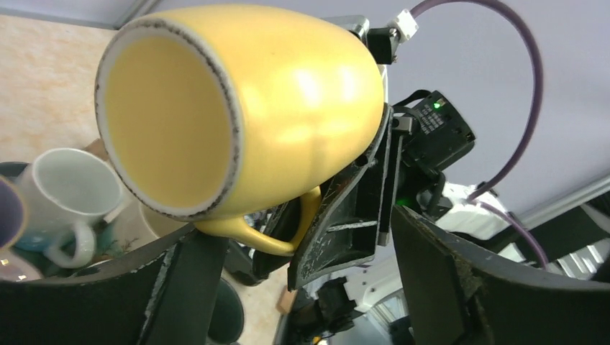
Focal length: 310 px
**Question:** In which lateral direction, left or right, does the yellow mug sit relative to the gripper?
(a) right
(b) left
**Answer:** b

